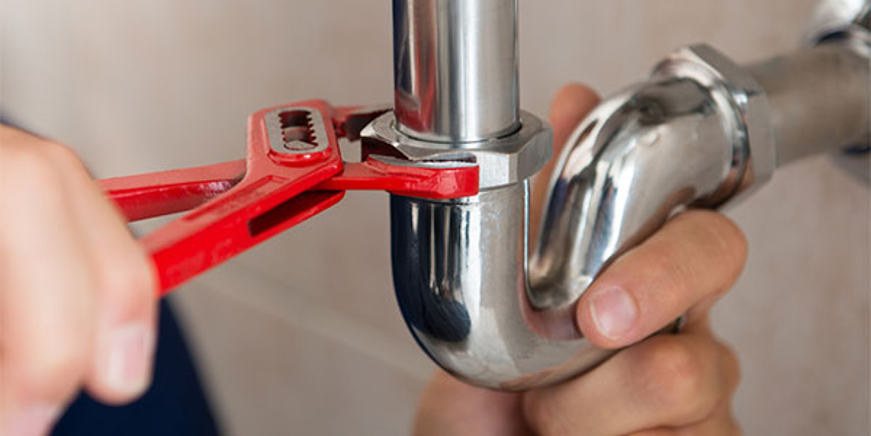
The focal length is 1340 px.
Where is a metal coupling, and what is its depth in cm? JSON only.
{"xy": [482, 153], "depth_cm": 34.1}
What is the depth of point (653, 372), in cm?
42.7
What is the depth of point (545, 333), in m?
0.393
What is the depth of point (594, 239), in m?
0.401
